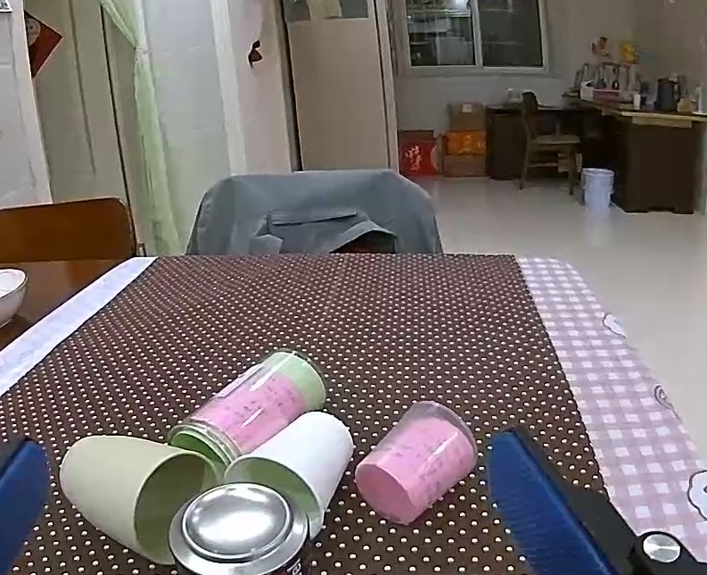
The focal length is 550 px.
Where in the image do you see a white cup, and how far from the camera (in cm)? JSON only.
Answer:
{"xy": [293, 458], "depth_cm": 33.8}

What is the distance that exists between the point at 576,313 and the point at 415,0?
4731 millimetres

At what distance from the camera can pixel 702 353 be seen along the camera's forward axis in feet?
6.102

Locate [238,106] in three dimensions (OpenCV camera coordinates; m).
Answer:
(-0.517, -0.840, 2.418)

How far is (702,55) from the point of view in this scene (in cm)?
317.1

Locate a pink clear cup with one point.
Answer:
[415,462]

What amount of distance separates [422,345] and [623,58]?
16.450 feet

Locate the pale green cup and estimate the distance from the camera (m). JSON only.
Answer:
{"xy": [133, 489], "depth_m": 0.293}

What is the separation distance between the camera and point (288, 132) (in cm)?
368.3

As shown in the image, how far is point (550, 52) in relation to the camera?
15.031 feet

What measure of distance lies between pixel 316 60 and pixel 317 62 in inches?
0.58

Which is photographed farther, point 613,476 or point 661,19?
point 661,19

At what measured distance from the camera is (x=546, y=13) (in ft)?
14.567

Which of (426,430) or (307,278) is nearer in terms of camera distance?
(426,430)

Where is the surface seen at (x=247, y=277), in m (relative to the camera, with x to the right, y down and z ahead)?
(-0.158, -0.016, 0.813)

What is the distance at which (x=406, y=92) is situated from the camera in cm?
490.0

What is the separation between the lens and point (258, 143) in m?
2.876

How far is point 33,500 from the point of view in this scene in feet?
0.303

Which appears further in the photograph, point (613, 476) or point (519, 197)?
point (519, 197)

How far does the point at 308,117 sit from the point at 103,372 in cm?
360.3

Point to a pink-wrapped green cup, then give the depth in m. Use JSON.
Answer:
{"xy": [253, 409], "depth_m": 0.399}
